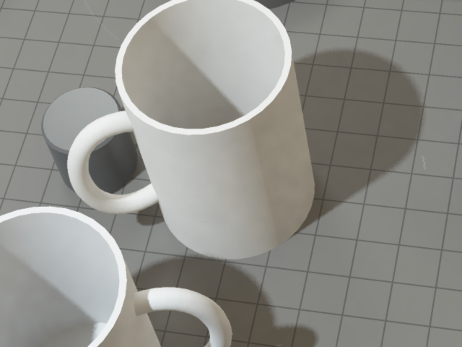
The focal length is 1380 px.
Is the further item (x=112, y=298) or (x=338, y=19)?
(x=338, y=19)

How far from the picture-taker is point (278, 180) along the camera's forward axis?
0.661 metres

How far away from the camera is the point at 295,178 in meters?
0.675

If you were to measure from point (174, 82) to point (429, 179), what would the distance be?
0.141 meters

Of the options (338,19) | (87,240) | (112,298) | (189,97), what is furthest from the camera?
(338,19)

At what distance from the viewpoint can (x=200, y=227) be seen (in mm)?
681

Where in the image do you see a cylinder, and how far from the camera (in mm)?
(74,117), 713 mm

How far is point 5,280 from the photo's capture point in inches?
24.95

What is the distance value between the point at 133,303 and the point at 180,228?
112mm

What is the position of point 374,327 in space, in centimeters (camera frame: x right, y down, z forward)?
(7.0, 7.5, 67.1)

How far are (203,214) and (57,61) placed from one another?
17.1 cm

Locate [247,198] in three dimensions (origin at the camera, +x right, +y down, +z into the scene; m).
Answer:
(0.008, 0.012, 0.658)

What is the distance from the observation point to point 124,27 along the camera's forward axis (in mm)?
798

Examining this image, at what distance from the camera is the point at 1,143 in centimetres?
76.5

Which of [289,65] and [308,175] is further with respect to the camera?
[308,175]

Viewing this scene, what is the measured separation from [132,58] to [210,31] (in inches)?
1.78

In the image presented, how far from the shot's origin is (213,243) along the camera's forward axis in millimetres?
692

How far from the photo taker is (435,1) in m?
0.775
